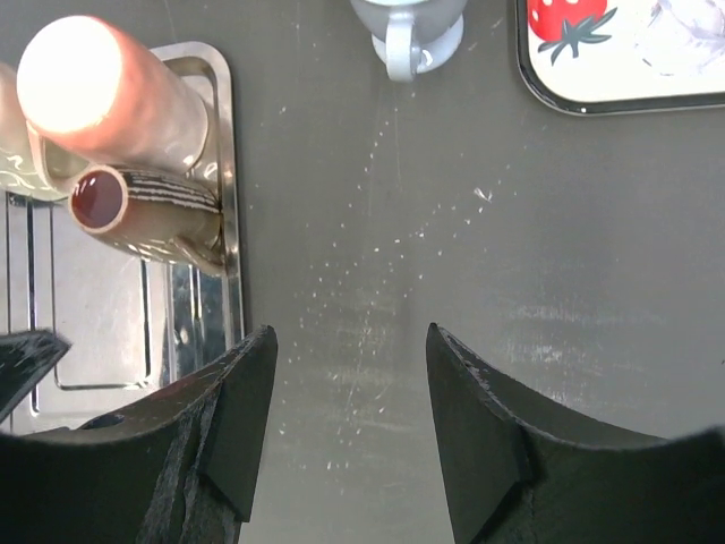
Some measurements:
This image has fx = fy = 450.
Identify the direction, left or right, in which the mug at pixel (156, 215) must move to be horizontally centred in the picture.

Right

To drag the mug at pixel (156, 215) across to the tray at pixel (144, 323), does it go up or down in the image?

Down

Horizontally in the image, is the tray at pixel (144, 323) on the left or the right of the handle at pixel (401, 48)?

Left

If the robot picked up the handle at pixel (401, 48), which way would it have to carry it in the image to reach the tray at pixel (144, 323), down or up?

Down

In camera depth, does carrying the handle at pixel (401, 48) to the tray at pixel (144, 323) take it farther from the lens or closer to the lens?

Farther

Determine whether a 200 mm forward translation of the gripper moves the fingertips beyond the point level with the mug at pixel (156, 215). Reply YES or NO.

YES

